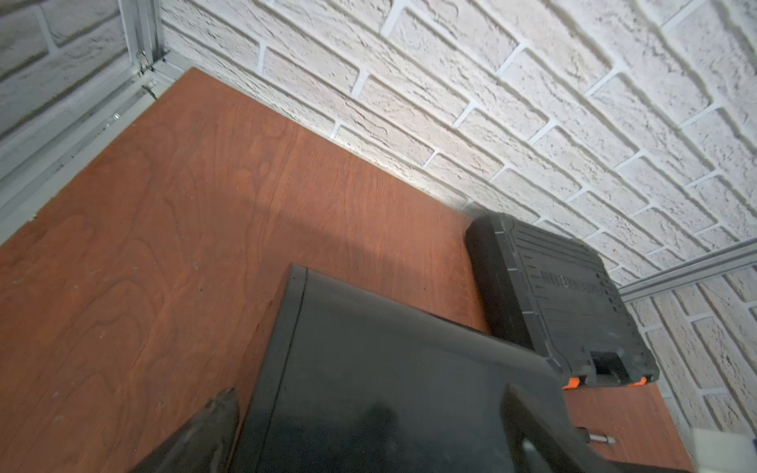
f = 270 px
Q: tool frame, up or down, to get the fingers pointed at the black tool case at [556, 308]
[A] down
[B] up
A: A
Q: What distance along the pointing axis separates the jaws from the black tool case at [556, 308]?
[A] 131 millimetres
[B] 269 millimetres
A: B
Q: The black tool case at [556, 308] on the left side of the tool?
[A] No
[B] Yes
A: A
